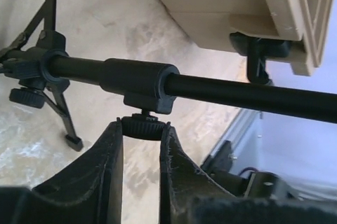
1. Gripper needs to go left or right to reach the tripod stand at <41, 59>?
Left
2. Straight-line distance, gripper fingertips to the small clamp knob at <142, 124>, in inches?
Approx. 0.6in
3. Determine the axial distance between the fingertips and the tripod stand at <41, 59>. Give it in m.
Approx. 0.051m
